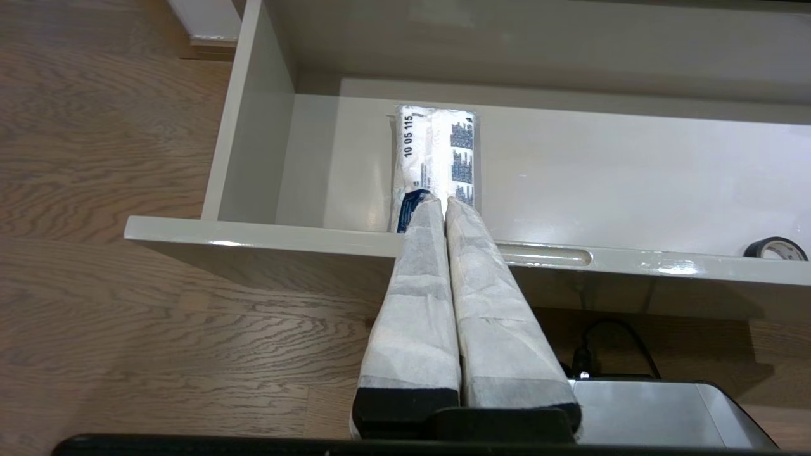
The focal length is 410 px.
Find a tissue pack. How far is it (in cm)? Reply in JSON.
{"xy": [434, 158], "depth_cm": 50.9}
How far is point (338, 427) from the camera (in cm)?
83.1
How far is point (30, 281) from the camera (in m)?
0.92
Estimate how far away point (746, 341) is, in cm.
87.9
